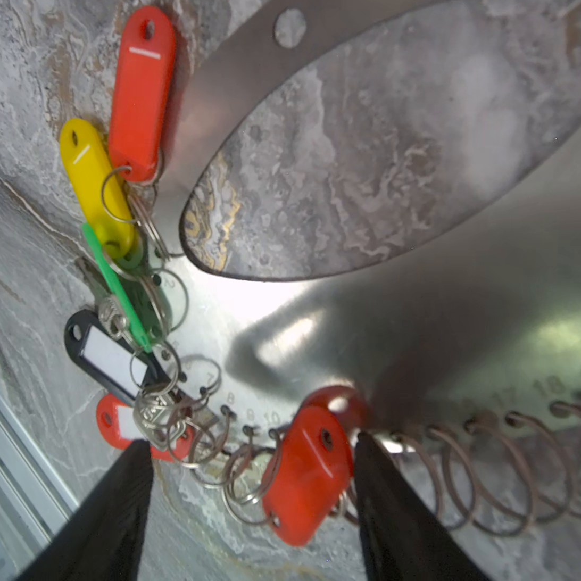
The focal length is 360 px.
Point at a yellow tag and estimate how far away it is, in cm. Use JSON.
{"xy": [95, 186], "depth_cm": 12.5}
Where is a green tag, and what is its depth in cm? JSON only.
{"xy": [116, 284], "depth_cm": 12.3}
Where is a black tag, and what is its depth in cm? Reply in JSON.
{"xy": [106, 351], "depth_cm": 14.3}
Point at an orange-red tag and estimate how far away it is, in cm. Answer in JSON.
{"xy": [141, 92], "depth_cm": 11.1}
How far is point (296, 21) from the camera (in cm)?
9.2
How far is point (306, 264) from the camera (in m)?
0.105
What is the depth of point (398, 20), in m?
0.083
